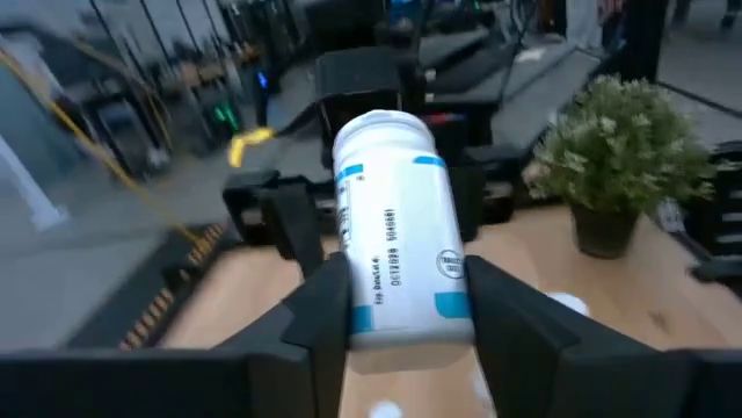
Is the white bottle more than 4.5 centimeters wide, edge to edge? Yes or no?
no
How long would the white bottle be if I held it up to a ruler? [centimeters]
7.8 centimeters
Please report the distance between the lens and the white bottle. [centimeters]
10.0 centimeters
